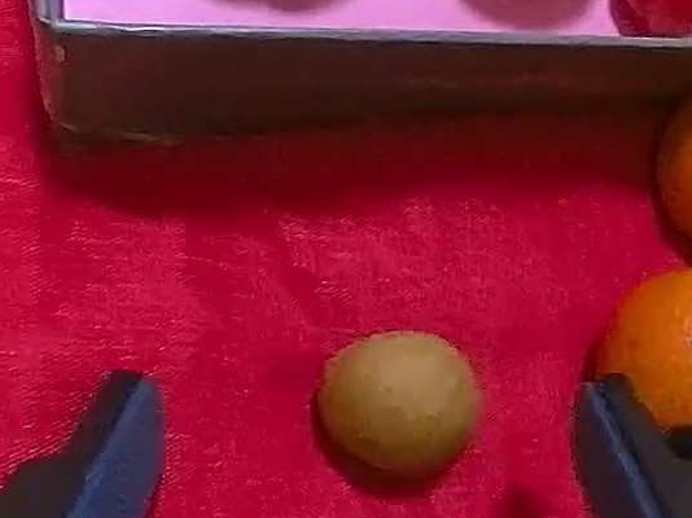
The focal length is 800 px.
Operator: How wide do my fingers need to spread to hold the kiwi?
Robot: 2.8 cm.
